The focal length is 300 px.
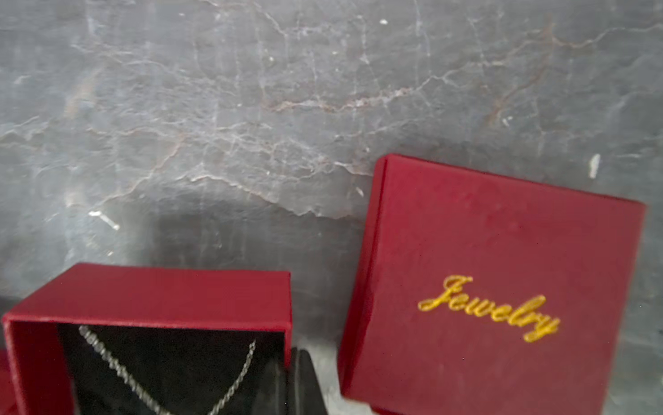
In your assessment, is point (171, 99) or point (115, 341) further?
point (171, 99)

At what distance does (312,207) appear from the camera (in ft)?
0.424

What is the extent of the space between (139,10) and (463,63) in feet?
0.462

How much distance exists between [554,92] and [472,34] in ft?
0.126

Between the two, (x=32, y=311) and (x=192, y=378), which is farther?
(x=192, y=378)

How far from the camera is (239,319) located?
82 mm

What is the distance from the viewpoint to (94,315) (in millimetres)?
75

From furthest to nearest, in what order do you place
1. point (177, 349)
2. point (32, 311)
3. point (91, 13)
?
point (91, 13) → point (177, 349) → point (32, 311)

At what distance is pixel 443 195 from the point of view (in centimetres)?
11.1

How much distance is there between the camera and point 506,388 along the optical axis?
0.115 meters

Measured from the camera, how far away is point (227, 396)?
10.1 cm

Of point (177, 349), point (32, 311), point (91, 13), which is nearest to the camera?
point (32, 311)

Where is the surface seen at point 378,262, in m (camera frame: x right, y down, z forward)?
(0.015, 0.018, 0.111)

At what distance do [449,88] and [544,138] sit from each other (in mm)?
41

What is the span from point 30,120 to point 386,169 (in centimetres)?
16.1

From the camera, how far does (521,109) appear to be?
0.132 metres

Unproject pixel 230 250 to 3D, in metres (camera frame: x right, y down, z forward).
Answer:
(-0.045, 0.018, 0.128)

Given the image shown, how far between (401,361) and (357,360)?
1.5 cm

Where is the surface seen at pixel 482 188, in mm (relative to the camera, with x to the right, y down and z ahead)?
(50, -6, 112)

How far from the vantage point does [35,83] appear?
0.388 ft

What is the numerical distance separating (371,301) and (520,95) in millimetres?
97

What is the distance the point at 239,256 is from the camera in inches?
5.05
